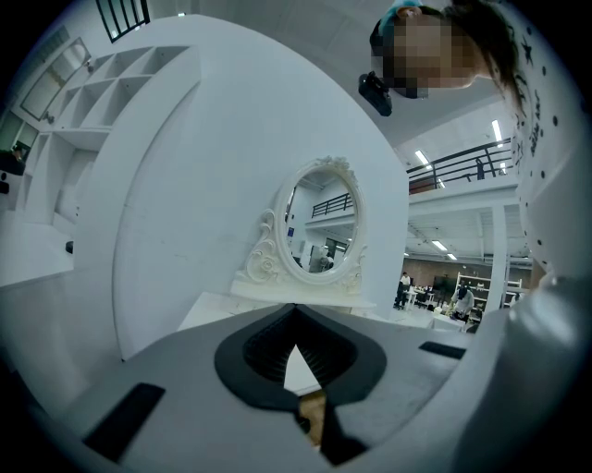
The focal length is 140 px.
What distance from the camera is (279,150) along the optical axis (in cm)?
64.6

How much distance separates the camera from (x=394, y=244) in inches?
38.12

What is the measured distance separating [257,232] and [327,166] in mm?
501

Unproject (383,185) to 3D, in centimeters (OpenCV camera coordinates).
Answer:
(67.2, -39.2, 92.7)

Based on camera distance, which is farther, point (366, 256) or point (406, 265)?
point (406, 265)

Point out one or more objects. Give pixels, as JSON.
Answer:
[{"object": "mirror", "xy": [323, 231]}]

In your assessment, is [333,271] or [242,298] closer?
[242,298]

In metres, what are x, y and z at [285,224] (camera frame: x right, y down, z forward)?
(-0.043, -0.052, 0.620)

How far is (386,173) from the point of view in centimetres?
95.3

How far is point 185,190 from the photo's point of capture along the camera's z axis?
0.504 meters

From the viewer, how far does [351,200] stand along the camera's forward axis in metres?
0.804

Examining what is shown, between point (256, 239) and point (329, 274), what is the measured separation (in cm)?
41.4

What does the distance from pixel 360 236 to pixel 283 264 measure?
1.605ft

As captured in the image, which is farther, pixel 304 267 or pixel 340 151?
pixel 340 151

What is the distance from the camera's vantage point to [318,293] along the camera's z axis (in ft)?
2.200

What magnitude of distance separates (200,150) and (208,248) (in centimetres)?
46.4

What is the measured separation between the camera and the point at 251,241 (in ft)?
1.980

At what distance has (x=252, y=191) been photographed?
0.606 metres
